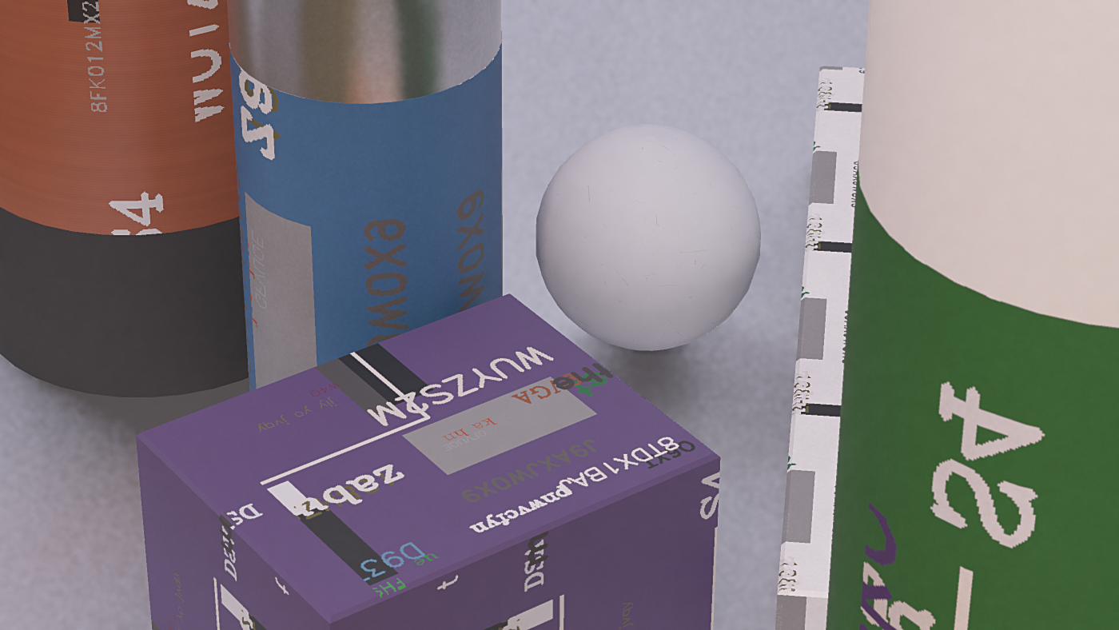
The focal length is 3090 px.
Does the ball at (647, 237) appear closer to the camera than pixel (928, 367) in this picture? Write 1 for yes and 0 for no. 0
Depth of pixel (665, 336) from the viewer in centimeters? about 64.5 cm
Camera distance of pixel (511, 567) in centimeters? about 53.2 cm
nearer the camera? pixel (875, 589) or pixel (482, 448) pixel (875, 589)
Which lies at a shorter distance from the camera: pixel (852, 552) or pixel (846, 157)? pixel (852, 552)
